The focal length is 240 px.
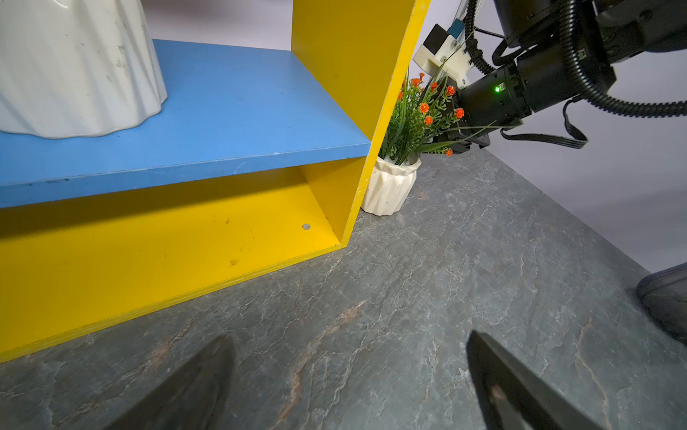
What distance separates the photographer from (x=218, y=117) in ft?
0.59

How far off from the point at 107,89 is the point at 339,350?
243 millimetres

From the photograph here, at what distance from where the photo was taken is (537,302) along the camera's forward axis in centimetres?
32.3

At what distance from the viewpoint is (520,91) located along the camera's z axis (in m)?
0.22

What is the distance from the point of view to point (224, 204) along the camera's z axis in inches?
11.61

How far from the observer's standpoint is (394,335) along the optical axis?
250 millimetres

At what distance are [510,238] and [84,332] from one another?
0.53m

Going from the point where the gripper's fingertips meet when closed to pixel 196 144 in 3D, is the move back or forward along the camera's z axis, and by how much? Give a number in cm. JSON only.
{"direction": "forward", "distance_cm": 6.0}

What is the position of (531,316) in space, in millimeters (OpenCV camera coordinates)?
(237, 124, 306)

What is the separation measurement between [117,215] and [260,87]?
19.8 cm

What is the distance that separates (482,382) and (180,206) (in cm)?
31.4

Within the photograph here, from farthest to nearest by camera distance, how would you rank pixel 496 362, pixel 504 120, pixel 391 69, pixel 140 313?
pixel 504 120, pixel 140 313, pixel 391 69, pixel 496 362

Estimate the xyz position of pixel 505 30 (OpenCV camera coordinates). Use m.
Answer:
(0.144, -0.153, 0.216)

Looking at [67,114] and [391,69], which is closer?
[67,114]

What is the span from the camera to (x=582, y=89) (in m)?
0.19

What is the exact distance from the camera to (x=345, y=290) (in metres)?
0.27

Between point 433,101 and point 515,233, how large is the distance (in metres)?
0.28

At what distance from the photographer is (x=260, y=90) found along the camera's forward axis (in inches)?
8.80

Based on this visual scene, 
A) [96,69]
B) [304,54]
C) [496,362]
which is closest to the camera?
[496,362]

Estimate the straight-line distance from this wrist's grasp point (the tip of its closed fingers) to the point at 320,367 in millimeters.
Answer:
147

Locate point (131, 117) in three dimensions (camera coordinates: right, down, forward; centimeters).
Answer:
(-13.1, -5.4, 14.6)

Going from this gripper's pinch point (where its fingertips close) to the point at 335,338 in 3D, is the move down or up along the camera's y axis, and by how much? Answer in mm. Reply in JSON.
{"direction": "down", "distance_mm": 65}

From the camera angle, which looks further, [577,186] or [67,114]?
[577,186]

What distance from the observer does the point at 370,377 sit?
0.720ft

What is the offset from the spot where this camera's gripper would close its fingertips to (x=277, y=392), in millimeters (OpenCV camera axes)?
(-56, 88, 102)

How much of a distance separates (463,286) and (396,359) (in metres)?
0.14

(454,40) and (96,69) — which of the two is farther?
(454,40)
